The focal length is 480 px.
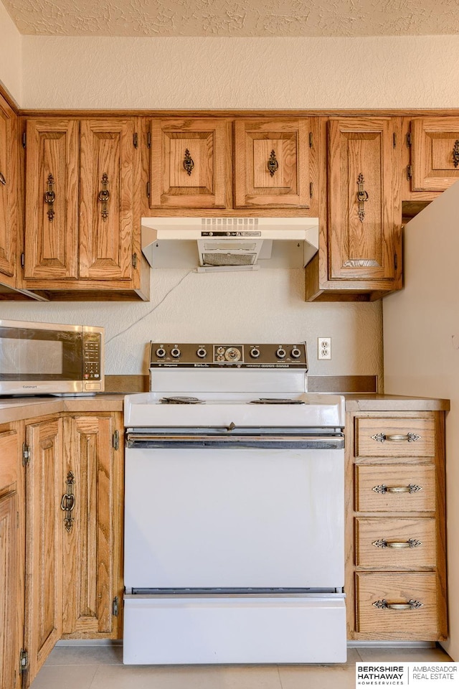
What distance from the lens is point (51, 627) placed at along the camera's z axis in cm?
155

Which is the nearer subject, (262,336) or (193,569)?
(193,569)

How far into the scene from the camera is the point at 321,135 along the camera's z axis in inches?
80.4

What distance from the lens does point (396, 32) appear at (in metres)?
2.12

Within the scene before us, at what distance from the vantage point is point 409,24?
2.07 metres

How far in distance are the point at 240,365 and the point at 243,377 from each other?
0.06m

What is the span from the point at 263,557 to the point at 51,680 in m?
0.80

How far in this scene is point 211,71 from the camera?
2.12 metres

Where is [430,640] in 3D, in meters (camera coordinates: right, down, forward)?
(0.71, 1.05, 1.68)

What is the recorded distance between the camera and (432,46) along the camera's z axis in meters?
2.13

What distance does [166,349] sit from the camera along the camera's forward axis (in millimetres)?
2197

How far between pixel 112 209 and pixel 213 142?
518 millimetres

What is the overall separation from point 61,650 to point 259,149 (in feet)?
6.89

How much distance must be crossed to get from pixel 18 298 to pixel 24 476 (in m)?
1.13

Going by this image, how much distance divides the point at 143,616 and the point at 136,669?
191 mm

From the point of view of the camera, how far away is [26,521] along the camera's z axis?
138 cm

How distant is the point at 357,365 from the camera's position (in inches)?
90.3

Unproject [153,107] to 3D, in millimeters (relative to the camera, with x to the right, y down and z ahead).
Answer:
(-332, -1039, 2082)

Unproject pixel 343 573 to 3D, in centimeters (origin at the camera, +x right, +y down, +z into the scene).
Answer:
(39, 80, 165)

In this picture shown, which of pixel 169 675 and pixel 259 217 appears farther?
pixel 259 217

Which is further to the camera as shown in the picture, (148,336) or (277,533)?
(148,336)
